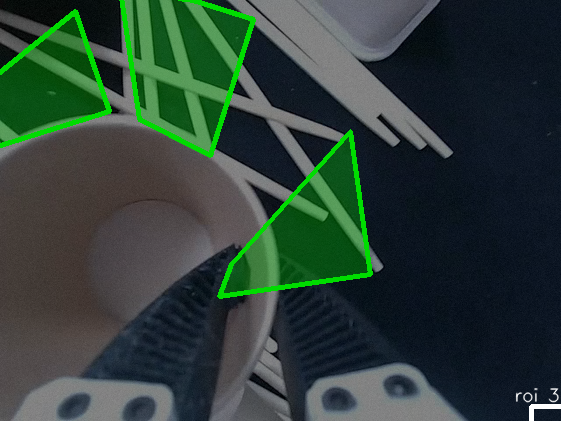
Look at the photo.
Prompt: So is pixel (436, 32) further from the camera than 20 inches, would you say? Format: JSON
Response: {"value": false}

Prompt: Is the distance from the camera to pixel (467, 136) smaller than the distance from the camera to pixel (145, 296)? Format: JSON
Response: {"value": false}

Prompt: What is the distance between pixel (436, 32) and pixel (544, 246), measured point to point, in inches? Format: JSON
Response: {"value_in": 5.0}

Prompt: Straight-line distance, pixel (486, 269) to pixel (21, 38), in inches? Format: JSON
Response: {"value_in": 10.0}

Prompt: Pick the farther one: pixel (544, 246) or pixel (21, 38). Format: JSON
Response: {"value": "pixel (544, 246)"}

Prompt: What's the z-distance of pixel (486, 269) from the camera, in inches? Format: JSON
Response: {"value_in": 8.2}

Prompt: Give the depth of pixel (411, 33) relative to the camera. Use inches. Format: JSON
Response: {"value_in": 8.2}

